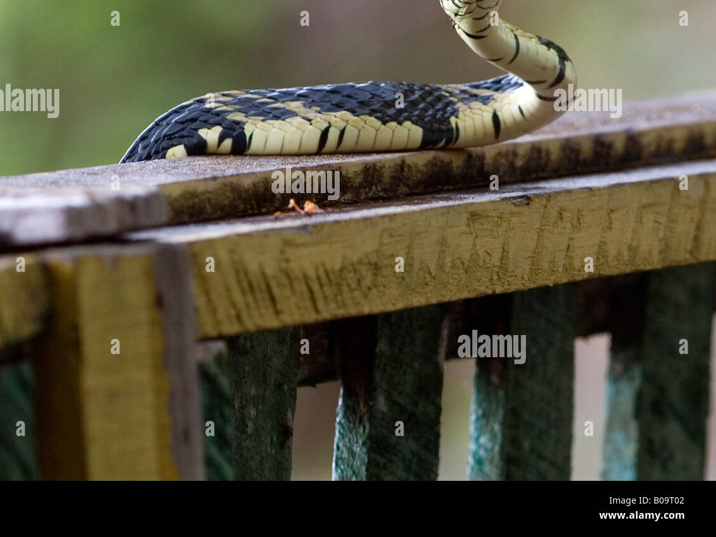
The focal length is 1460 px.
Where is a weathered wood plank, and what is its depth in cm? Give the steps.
Position in the image: (109, 382)
Edges: (109, 247), (121, 477)
Size in the image = sqrt((121 - 109)^2 + (477 - 247)^2) = 230 px
True size: about 9.2 cm
Distance from the camera = focal length * true size / size in the image = 1460 * 9.2 / 230 = 58.4 cm
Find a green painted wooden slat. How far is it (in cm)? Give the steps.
Position in the image: (526, 389)
Edges: (513, 479), (540, 288)
Size in the image = sqrt((540 - 513)^2 + (479 - 288)^2) = 193 px
True size: about 11.3 cm
Distance from the camera = focal length * true size / size in the image = 1460 * 11.3 / 193 = 85.5 cm
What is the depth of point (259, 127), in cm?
83.0
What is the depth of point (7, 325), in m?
0.562
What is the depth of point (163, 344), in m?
0.594
